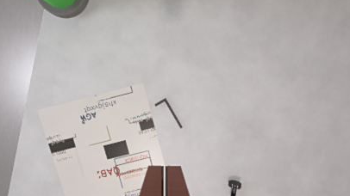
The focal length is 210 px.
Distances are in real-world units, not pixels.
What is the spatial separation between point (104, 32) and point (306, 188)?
1.636ft

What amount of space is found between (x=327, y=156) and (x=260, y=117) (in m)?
0.156

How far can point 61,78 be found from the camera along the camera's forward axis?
1.253 feet

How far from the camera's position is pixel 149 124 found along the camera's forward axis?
1.313 feet

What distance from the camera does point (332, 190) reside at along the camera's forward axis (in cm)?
43.6

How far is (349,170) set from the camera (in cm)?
43.5

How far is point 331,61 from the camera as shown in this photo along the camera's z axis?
1.365 feet

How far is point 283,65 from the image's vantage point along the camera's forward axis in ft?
1.346

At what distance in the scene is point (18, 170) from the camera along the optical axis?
0.388m

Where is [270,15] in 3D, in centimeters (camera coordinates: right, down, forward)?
(17.2, -15.0, 40.2)

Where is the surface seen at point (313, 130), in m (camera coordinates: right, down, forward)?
(0.266, 0.065, 0.424)

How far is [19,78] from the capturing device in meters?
1.008

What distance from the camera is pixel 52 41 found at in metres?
0.376

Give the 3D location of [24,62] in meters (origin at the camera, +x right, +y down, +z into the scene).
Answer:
(-0.759, -0.179, 1.004)
